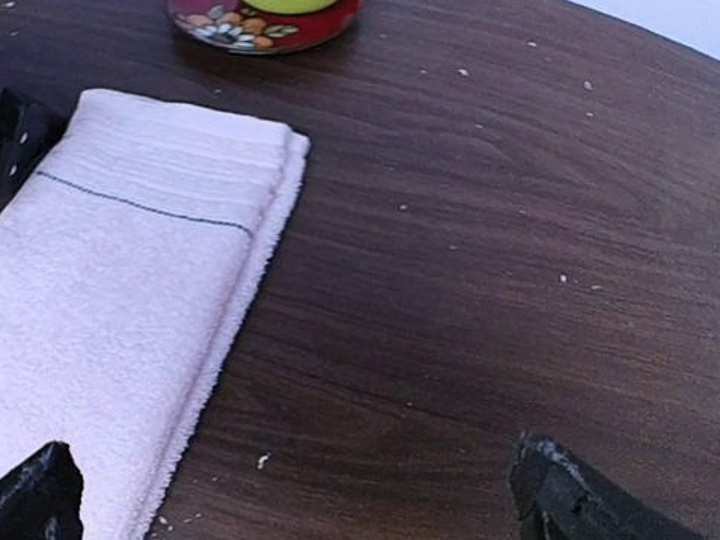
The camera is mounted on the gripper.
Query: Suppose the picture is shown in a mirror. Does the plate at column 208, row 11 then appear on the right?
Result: yes
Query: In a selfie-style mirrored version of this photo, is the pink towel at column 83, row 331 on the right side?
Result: yes
